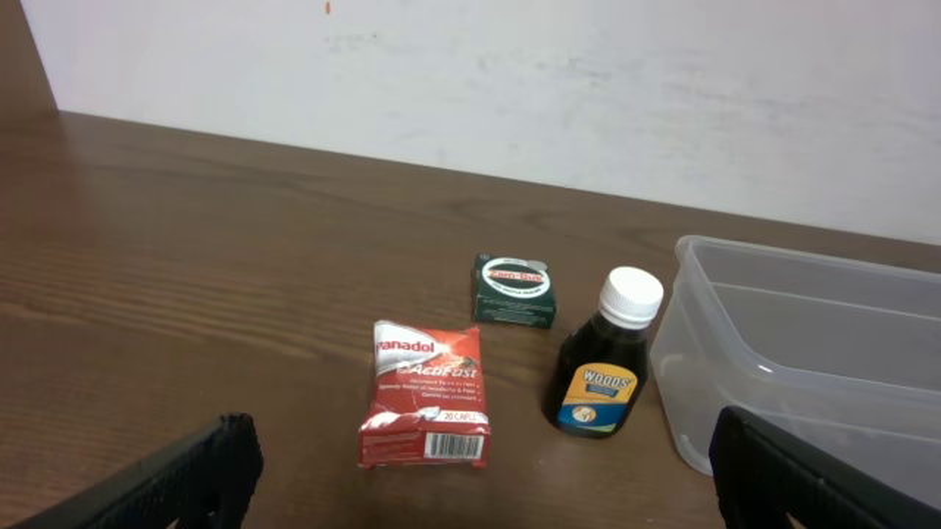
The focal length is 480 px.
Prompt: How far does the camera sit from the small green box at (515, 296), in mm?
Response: 368 millimeters from the camera.

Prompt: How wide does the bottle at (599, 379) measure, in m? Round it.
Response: Looks like 0.04 meters.

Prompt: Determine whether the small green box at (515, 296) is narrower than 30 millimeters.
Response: No.

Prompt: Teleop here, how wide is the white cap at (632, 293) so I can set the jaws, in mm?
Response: Looks like 29 millimeters.

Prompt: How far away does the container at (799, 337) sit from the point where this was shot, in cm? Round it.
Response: Estimated at 36 centimeters.

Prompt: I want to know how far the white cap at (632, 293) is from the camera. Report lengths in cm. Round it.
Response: Somewhere near 24 centimeters.

